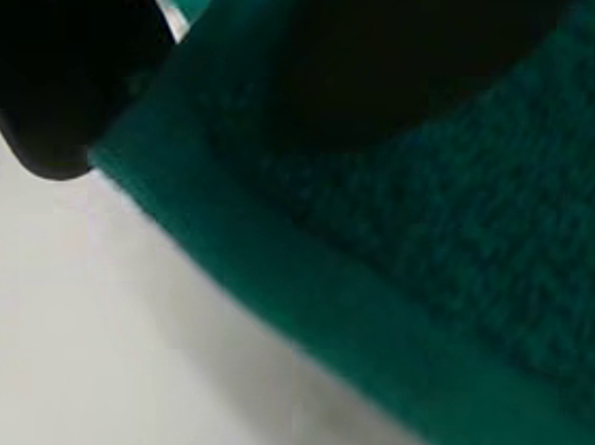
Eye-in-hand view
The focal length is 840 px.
1. Depth reading at pixel (265, 424)? [millimetres] Just the number.
265
2. Please report the distance between the lens and pixel (276, 443). [millimetres] Just the number.
260
3. Estimate the real-world distance between pixel (122, 399) and pixel (276, 443). [millimetres] Just the number.
72
4. More than 630 mm between the camera and pixel (11, 194)?
no
